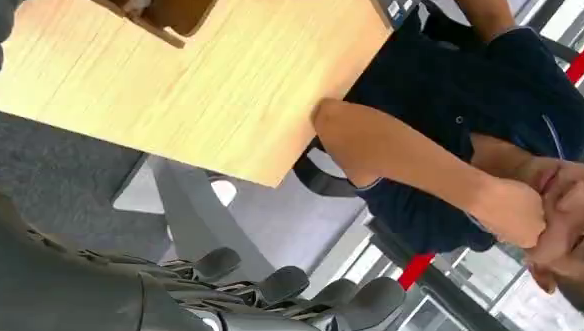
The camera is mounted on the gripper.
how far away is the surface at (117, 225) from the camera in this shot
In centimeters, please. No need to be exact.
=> 162 cm
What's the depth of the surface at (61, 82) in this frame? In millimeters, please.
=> 336 mm
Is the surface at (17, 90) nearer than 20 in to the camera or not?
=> Yes
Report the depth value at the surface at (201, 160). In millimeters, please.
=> 521 mm
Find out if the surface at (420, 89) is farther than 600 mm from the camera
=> Yes
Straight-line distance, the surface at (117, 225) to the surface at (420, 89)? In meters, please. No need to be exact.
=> 1.29 m
